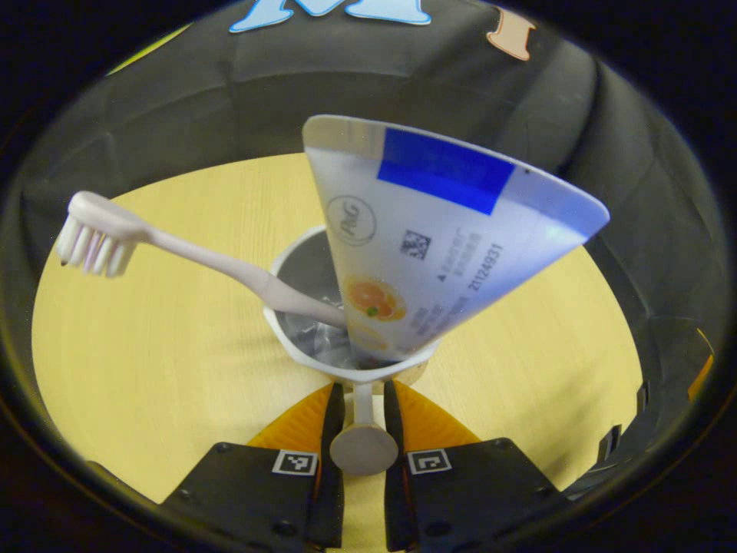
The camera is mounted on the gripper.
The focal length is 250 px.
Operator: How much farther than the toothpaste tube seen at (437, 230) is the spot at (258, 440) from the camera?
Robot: 2.1 cm
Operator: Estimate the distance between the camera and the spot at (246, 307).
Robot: 24.0 cm
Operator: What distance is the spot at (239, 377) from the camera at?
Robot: 19.5 cm
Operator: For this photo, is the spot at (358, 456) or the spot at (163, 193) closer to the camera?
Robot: the spot at (358, 456)
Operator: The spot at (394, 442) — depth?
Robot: 7.1 cm
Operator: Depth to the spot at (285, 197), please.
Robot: 34.3 cm
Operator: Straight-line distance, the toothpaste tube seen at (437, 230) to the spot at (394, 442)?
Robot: 8.4 cm
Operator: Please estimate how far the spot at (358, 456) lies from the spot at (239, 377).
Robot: 18.1 cm
